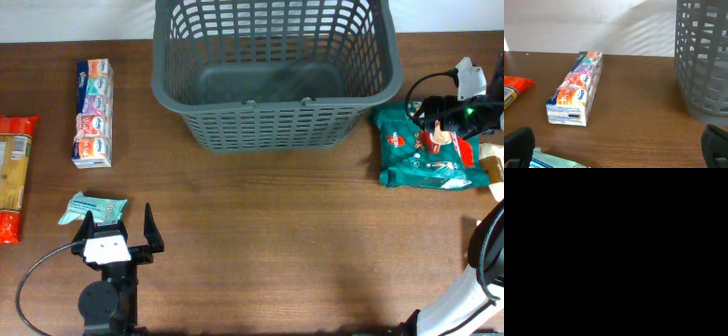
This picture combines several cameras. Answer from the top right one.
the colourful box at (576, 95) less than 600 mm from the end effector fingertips yes
